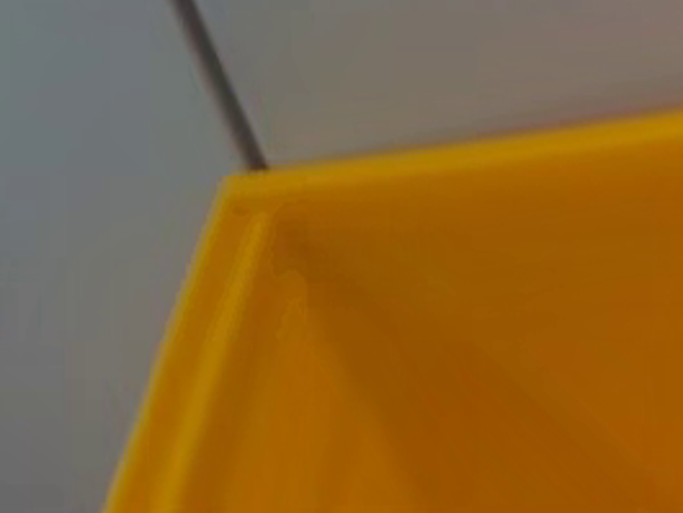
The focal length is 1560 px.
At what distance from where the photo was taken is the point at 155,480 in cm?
27.8

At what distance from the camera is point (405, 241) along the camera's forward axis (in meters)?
0.31

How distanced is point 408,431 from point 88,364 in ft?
0.28

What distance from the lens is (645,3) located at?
0.29 meters

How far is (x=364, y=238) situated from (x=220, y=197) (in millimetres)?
32

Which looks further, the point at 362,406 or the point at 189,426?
the point at 362,406

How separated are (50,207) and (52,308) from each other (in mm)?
32

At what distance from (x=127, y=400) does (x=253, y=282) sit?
0.298ft

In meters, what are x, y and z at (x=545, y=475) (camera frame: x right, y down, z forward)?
(0.043, 0.046, 0.346)

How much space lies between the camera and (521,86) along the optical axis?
12.00 inches

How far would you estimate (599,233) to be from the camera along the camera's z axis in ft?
0.98

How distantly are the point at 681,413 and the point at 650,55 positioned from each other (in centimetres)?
7.6

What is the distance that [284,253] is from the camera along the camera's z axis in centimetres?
31.6

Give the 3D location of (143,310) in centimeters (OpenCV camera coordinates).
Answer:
(-4.6, 1.3, 36.4)

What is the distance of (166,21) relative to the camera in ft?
1.01

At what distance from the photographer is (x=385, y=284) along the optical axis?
12.52 inches

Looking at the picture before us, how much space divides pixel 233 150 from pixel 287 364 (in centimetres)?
4.7

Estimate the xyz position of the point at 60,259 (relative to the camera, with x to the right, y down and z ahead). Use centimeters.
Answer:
(-6.5, 0.1, 35.8)

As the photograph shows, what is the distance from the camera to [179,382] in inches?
11.45

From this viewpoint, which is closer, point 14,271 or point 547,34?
point 547,34
